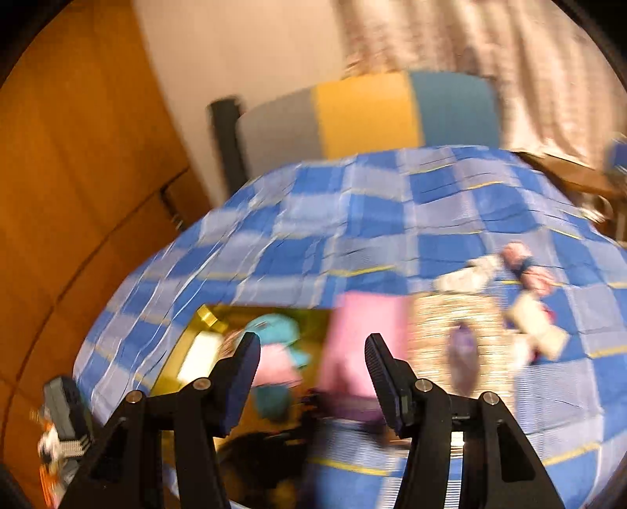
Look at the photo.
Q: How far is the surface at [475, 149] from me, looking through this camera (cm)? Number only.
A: 61.6
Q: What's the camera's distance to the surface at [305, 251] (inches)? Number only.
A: 20.3
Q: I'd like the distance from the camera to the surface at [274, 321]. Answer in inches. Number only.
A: 12.6
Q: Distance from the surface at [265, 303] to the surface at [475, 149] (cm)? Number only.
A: 84.3
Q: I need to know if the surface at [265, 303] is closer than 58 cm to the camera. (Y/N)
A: Y.
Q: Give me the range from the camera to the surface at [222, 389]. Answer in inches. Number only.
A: 2.9
